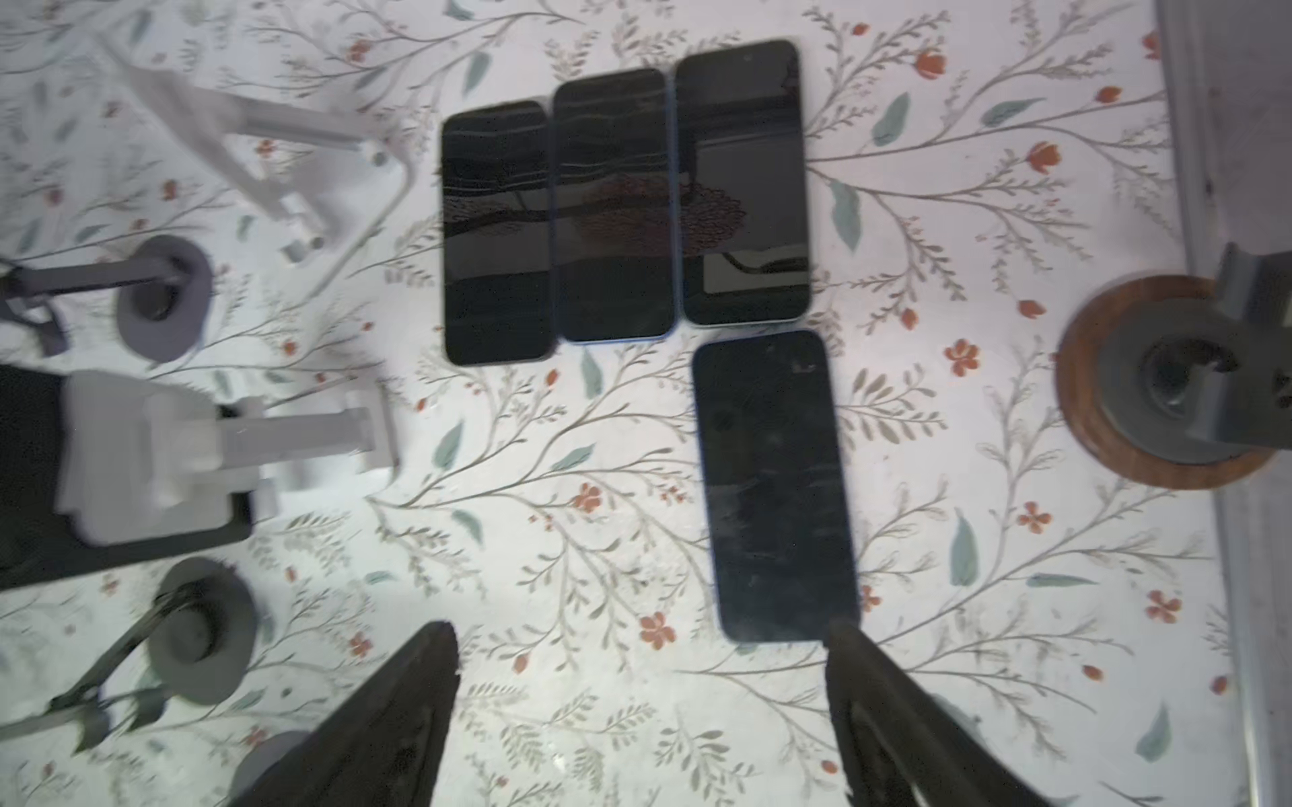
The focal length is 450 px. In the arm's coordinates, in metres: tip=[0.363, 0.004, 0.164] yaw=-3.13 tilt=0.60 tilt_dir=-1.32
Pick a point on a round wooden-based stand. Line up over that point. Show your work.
Round wooden-based stand: pixel (1168, 391)
Going straight down, the gripper lands at: (682, 523)
Offset right in the picture ≈ 0.222 m
Offset up in the picture ≈ 0.061 m
Picture right, in the arm's axes = (cos(yaw), sin(yaw)) = (cos(-3.13), sin(-3.13)) = (-1.000, -0.012)
Picture up, in the arm's axes = (-sin(yaw), cos(yaw)) = (0.012, -1.000)
Move = offset right * picture right + offset up * picture up = 0.222 * (-1.000, -0.012) + 0.061 * (0.012, -1.000) = (-0.221, -0.064) m
New position = tip + move = (0.363, 0.004) + (-0.221, -0.064) = (0.142, -0.060) m
Length of the move = sqrt((-0.221)^2 + (-0.064)^2) = 0.230 m
Already lined up (within 0.02 m)? 0.230 >= 0.02, so no
